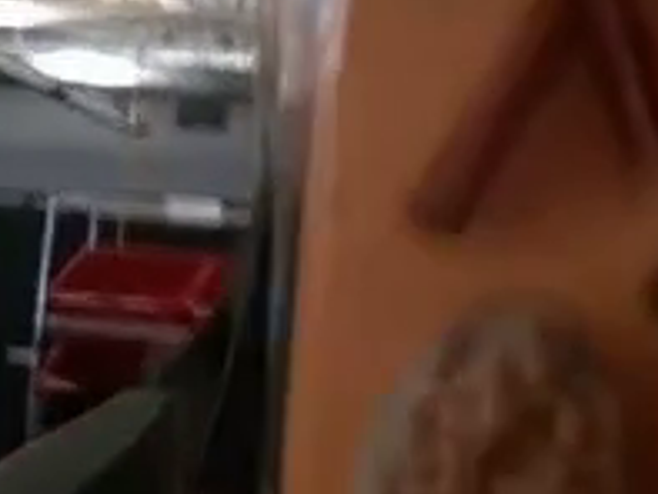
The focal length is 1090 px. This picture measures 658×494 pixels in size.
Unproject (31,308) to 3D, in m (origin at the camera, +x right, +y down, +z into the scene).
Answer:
(-1.283, 0.270, 4.820)

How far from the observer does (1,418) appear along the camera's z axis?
4.598 m

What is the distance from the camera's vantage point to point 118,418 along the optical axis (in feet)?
0.315

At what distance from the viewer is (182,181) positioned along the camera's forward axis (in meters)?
5.106

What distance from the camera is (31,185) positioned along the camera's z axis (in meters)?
5.143

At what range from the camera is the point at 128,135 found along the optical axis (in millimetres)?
5156

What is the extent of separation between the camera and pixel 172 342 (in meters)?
4.605

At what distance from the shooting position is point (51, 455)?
8.8 cm

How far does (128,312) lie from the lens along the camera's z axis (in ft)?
16.076

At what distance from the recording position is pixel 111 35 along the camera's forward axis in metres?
4.983
